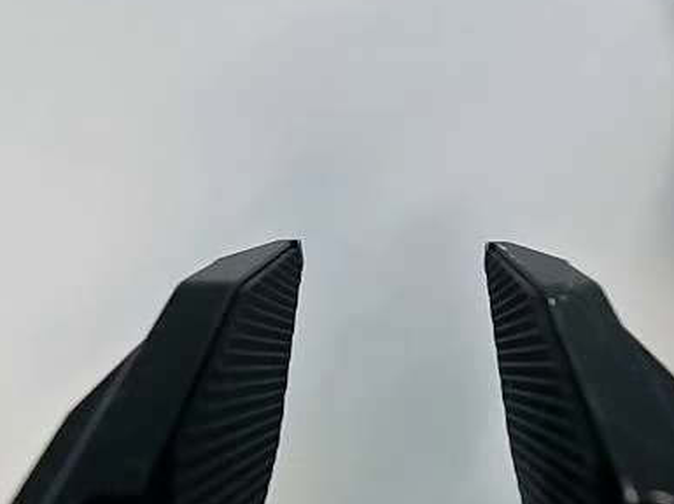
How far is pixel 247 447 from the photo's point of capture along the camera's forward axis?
2.84 inches

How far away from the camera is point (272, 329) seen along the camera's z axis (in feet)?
0.269

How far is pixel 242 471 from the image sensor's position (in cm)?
7.1

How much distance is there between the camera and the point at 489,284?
0.069 m

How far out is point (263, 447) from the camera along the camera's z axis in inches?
3.06

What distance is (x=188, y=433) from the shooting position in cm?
5.9

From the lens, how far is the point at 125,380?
6.3 cm
